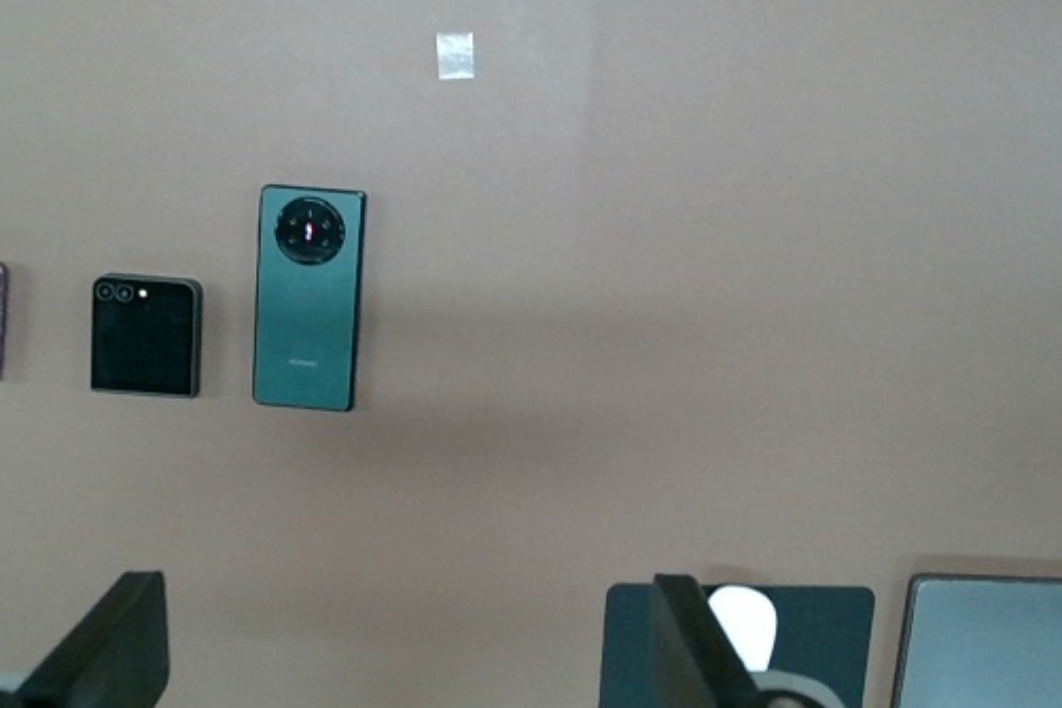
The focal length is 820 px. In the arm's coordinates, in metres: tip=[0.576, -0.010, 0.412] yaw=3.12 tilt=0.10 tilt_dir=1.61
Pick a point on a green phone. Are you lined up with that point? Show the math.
Green phone: at (312, 229)
Where the gripper would land: (443, 260)
Gap right in the image: about -0.089 m
Gap up in the image: about 0.025 m
Image right, in the arm's axes = (cos(yaw), sin(yaw)) = (cos(3.12), sin(3.12)) = (-1.000, 0.022)
Image up, in the arm's axes = (-sin(yaw), cos(yaw)) = (-0.022, -1.000)
Move = gap right * image right + gap up * image up = -0.089 * (-1.000, 0.022) + 0.025 * (-0.022, -1.000) = (0.088, -0.027) m
Target = tip + move = (0.576, -0.010) + (0.088, -0.027) = (0.664, -0.037) m
Distance to move = sqrt(0.088^2 + (-0.027)^2) = 0.092 m
Lined up (within 0.02 m)? 0.092 >= 0.02, so no
